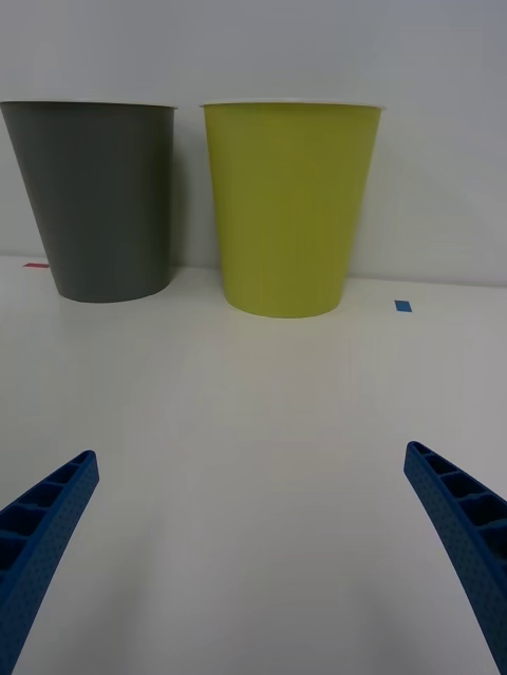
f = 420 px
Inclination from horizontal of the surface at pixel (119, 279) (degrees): 85 degrees
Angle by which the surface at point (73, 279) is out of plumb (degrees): 5 degrees
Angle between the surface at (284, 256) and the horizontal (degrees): 86 degrees
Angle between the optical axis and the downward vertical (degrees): 63 degrees
